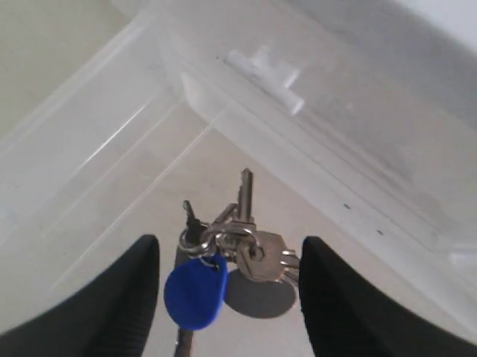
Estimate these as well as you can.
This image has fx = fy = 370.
required jaw opening for the blue tag at (196,291) (cm) = 2.9
the keys at (241,249) camera distance (cm) = 18.7
depth reading for the blue tag at (196,291) (cm) = 17.9
